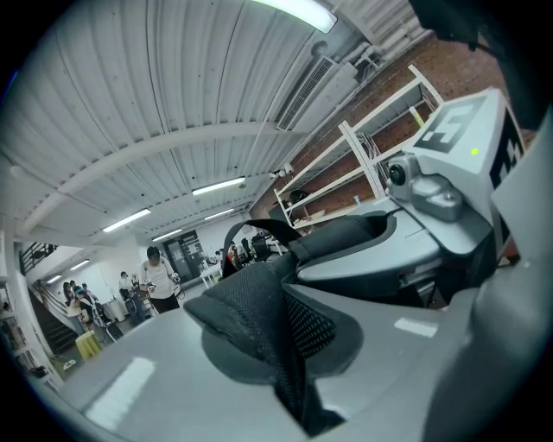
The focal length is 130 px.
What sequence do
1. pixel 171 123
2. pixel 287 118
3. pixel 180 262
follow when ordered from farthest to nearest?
pixel 180 262
pixel 287 118
pixel 171 123

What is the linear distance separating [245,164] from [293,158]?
1.185 meters

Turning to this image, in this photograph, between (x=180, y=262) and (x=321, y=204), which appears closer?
(x=321, y=204)

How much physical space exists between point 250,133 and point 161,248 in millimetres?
5971

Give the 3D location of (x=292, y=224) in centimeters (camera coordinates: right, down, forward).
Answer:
(37.6, 11.9, 303.1)

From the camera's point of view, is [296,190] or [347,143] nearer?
[347,143]

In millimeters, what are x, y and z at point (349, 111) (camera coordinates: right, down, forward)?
(1172, -1726, 1573)

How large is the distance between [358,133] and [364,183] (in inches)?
33.99

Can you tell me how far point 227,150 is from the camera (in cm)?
233.9

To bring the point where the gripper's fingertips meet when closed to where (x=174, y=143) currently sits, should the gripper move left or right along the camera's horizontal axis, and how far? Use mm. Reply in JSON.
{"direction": "left", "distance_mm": 1374}

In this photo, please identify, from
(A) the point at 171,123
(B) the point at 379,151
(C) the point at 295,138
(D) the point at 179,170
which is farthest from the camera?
(C) the point at 295,138

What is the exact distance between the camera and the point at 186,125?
4.429ft

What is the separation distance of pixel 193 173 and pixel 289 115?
7.307 feet

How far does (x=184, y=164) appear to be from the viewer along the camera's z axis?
2.071 meters

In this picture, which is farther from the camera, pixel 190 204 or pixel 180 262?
pixel 180 262

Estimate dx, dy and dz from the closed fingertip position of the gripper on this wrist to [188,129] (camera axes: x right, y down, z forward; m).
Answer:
(-1.226, -1.308, 1.283)

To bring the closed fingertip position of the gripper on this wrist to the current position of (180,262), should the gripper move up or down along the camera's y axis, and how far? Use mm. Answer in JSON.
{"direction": "down", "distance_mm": 1849}

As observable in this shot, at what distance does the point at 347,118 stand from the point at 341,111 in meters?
0.169

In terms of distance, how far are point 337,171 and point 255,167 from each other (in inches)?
89.60

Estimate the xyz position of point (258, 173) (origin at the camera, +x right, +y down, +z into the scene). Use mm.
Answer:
(-568, -1451, 4033)

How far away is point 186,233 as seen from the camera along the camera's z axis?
16.258ft

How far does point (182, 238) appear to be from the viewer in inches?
191.84

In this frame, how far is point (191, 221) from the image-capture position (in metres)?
4.666

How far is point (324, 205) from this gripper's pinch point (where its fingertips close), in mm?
2866

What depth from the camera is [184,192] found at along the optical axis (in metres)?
2.999

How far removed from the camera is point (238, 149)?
8.093 feet

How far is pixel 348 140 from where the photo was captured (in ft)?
4.215
